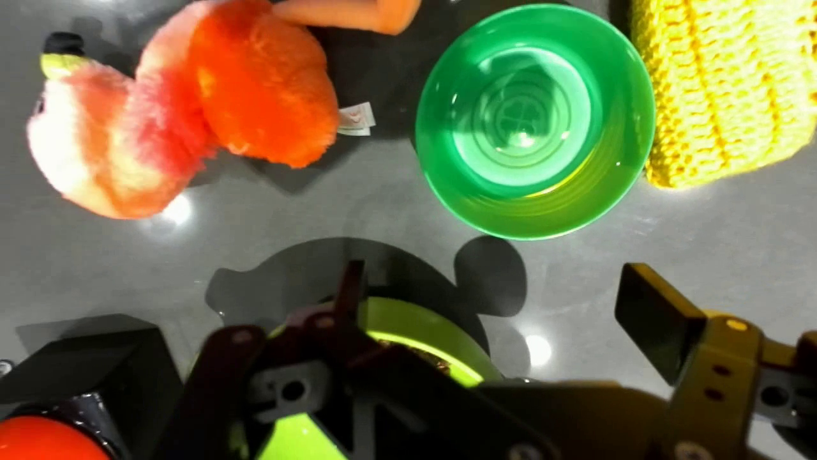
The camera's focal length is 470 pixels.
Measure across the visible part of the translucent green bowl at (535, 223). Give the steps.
Actual size ~ 12.1 cm
Opposite edges: (422, 170), (647, 74)
Apparent size = sqrt((647 - 422)**2 + (170 - 74)**2) = 245 px
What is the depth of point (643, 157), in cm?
24.4
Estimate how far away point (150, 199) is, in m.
0.253
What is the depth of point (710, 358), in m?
0.096
